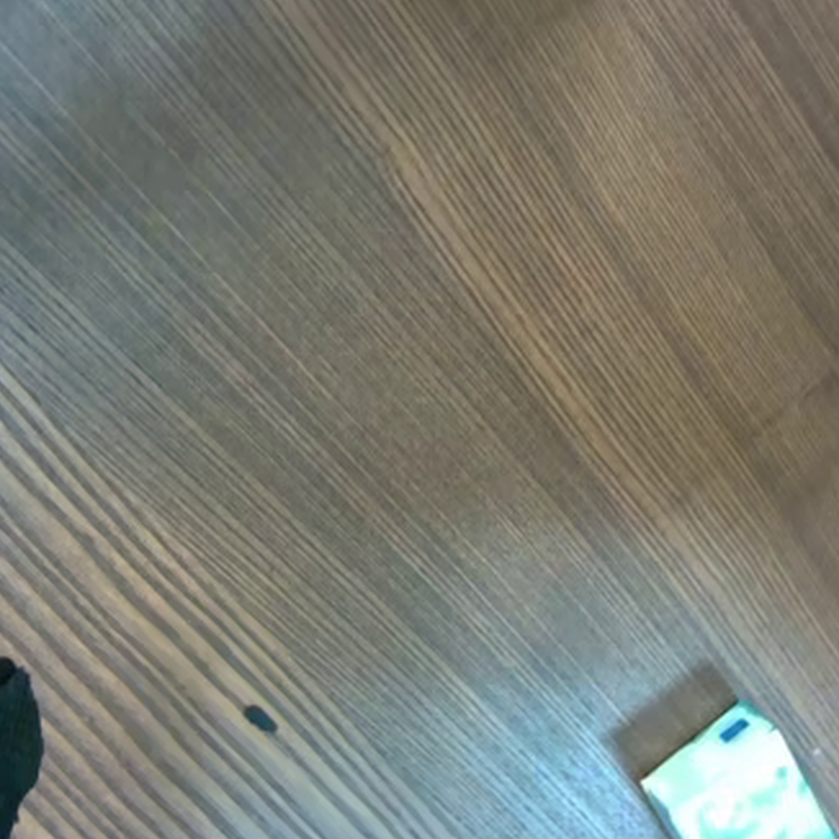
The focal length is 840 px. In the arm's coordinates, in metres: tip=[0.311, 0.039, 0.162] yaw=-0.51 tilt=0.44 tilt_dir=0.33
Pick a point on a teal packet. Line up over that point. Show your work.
Teal packet: at (729, 791)
Where the gripper would land: (280, 445)
Error right in the picture ~ 0.160 m
Error up in the picture ~ -0.133 m
Picture right, in the arm's axes = (cos(yaw), sin(yaw)) = (cos(-0.51), sin(-0.51)) = (0.873, -0.488)
Picture up, in the arm's axes = (-sin(yaw), cos(yaw)) = (0.488, 0.873)
Move = error right * picture right + error up * picture up = 0.160 * (0.873, -0.488) + (-0.133) * (0.488, 0.873) = (0.075, -0.194) m
Goal = tip + move = (0.311, 0.039) + (0.075, -0.194) = (0.386, -0.155) m
Length of the move = sqrt(0.075**2 + (-0.194)**2) = 0.208 m
Lined up before moving (within 0.02 m)? 0.208 >= 0.02, so no
